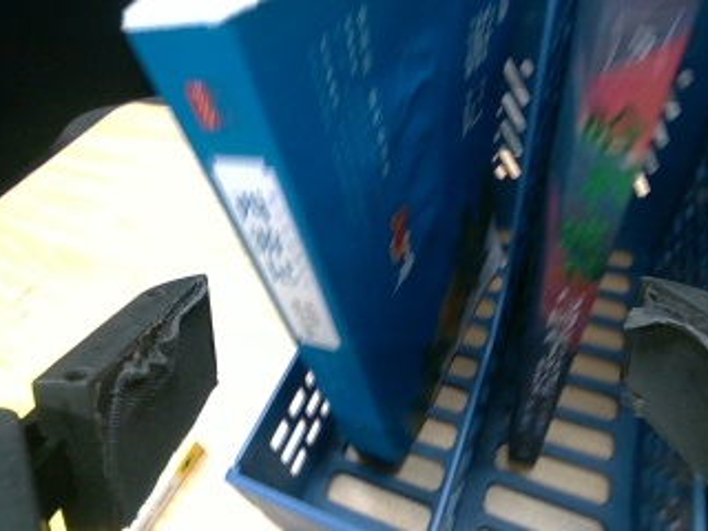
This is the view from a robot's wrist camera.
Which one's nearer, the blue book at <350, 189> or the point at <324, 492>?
The blue book at <350, 189>

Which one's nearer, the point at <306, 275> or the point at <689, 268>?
The point at <306, 275>

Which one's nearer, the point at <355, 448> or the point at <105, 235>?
The point at <355, 448>

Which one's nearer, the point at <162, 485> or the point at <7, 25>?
The point at <162, 485>

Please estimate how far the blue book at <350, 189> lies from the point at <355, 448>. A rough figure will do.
169 millimetres

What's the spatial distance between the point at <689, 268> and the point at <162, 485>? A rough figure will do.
305 millimetres

